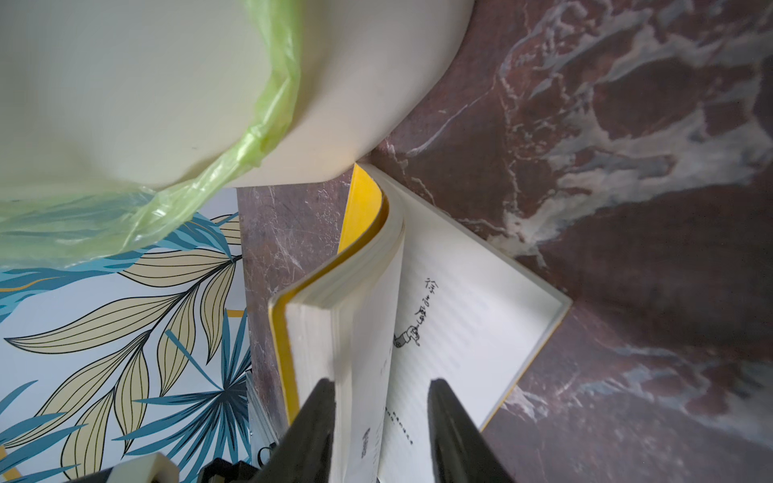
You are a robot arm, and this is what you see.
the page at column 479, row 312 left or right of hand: right
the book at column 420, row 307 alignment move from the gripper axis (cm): right by 2.4 and down by 2.4
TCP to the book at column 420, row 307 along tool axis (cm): 7.0
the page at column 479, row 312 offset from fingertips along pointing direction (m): 0.044
